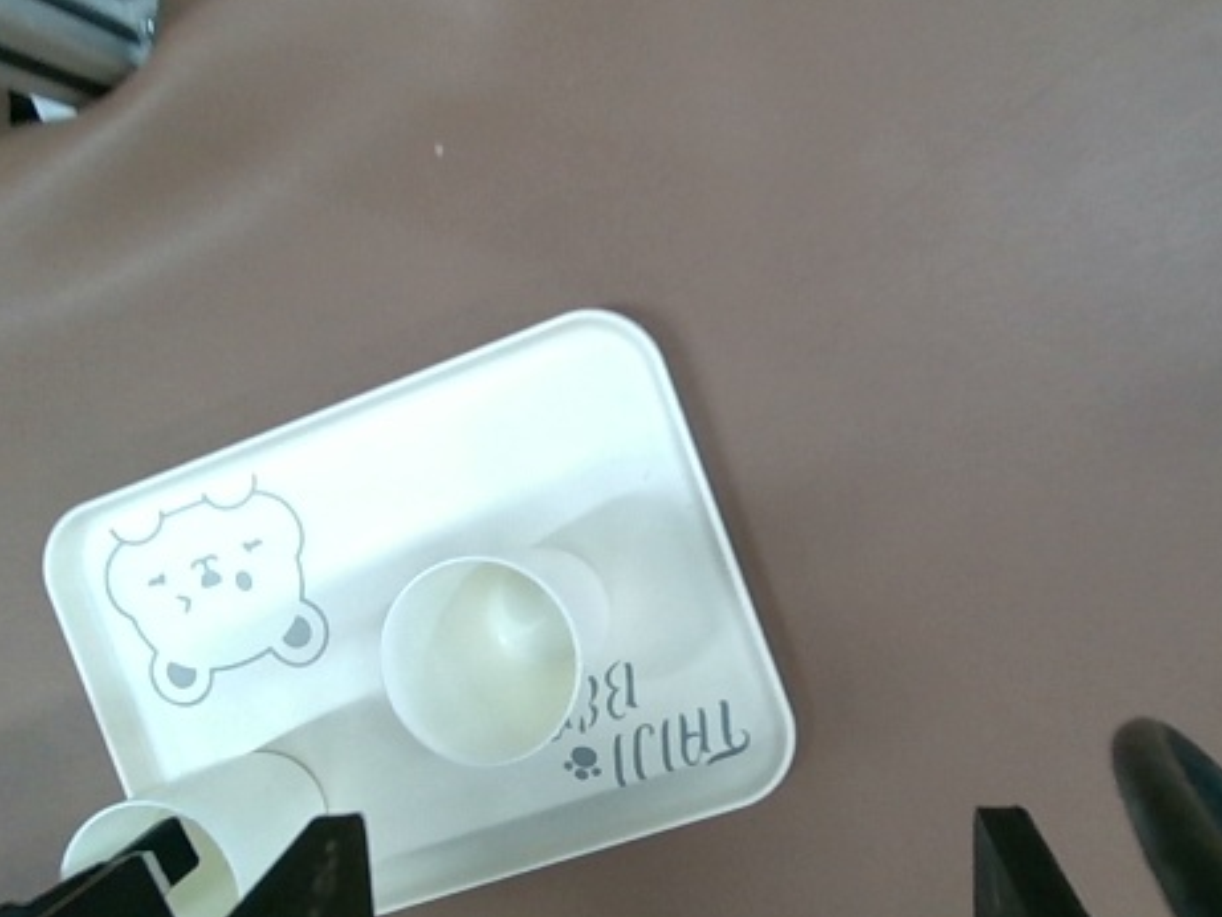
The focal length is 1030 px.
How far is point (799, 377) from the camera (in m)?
0.43
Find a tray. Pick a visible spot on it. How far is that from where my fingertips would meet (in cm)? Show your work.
Where the fingertips would meet: pixel (670, 825), depth ≈ 16.4 cm
Tray: pixel (221, 592), depth ≈ 47.0 cm
Ahead = object depth - fingertip depth = 47.0 - 16.4 = 30.6 cm
Right of the fingertips ≈ -22.7 cm
Down from the fingertips ≈ 0.5 cm
Distance = √(ahead² + right² + down²) = √(30.6² + (-22.7)² + 0.5²) = 38.1 cm
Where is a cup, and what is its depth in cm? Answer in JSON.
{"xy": [494, 634], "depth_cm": 45.3}
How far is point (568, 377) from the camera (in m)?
0.44
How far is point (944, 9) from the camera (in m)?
0.41
